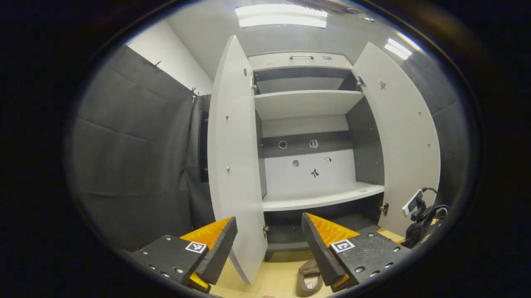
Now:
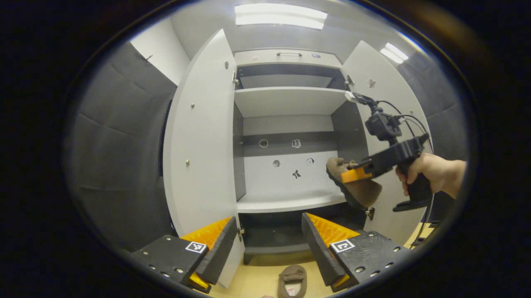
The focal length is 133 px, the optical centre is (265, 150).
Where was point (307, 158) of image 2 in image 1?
[324, 157]
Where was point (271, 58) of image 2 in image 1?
[285, 62]
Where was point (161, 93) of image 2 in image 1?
[176, 98]
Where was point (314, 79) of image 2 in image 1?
[327, 80]
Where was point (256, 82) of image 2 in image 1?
[272, 86]
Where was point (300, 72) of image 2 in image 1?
[313, 74]
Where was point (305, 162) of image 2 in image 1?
[322, 161]
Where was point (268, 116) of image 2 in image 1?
[285, 118]
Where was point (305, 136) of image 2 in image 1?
[321, 136]
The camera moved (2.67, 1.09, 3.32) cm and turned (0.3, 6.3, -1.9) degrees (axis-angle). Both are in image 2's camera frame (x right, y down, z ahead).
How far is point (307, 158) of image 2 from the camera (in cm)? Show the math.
In image 1: (324, 157)
Lens distortion: small
With the camera's turn undone = (324, 157) rotated by (-0.3, -6.3, 1.9) degrees = (307, 159)
Disparity in y = 159 - 158 = 1 px, too small to triangulate
Depth by eye ≈ 67.6 cm
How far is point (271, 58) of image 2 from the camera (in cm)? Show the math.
In image 1: (285, 62)
Lens distortion: too large to triangulate
Depth by eye ≈ 48.8 cm
